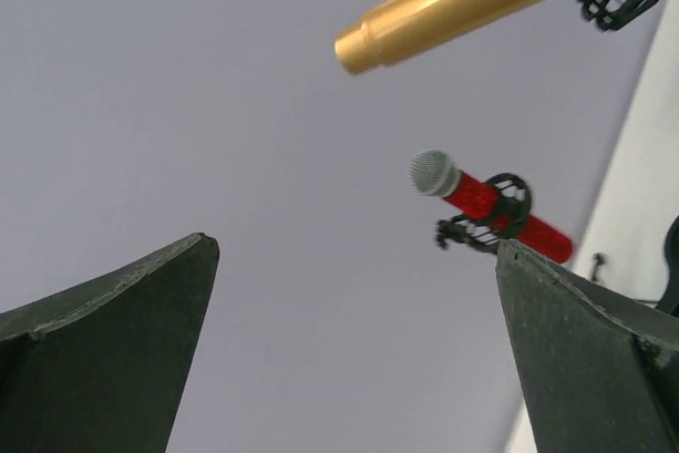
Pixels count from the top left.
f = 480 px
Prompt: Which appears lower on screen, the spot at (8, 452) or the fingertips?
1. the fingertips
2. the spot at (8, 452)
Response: 2

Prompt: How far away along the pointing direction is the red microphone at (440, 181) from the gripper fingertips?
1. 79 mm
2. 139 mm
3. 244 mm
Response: 3

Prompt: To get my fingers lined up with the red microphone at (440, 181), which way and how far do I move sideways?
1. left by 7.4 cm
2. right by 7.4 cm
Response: 2

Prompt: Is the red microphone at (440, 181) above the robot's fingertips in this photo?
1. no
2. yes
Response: 2

